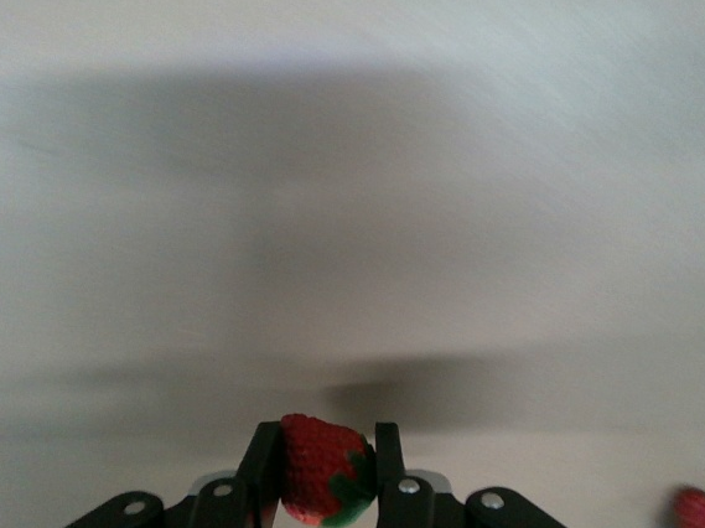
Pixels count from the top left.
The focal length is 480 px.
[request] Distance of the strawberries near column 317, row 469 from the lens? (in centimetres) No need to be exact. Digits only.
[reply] 13
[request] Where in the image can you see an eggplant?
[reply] Eggplant not visible
